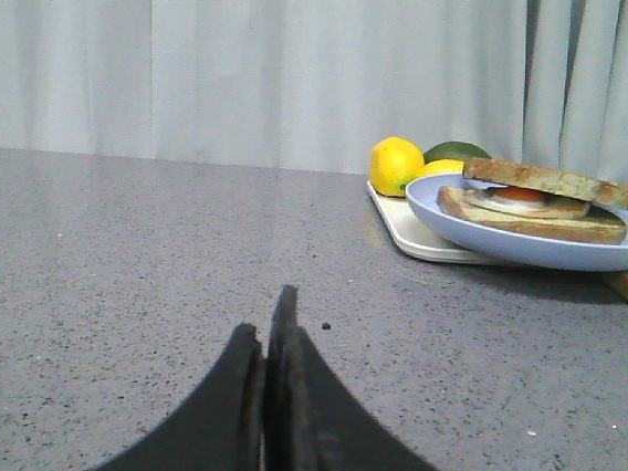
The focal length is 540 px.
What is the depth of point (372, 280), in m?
0.415
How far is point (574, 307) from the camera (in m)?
0.391
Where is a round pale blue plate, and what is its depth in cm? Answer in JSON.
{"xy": [493, 242], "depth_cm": 40.2}
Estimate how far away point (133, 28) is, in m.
0.721
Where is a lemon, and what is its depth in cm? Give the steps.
Position in the image: (396, 159)
Endpoints: (377, 192), (407, 140)
Size in the image = √((407 − 377)² + (192 − 140)²) = 60 px
True size ≈ 6.9 cm
Distance from the camera = focal length × true size / size in the image = 540 × 6.9 / 60 = 62.1 cm
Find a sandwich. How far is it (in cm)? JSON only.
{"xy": [541, 201], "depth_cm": 45.8}
